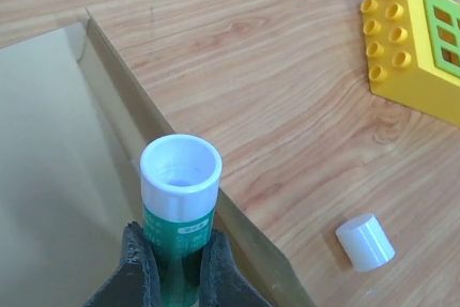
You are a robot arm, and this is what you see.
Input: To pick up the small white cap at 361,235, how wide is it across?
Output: around 1.9 centimetres
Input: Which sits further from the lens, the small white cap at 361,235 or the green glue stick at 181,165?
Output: the small white cap
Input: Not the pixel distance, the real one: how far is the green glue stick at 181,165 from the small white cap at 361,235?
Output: around 13.1 centimetres
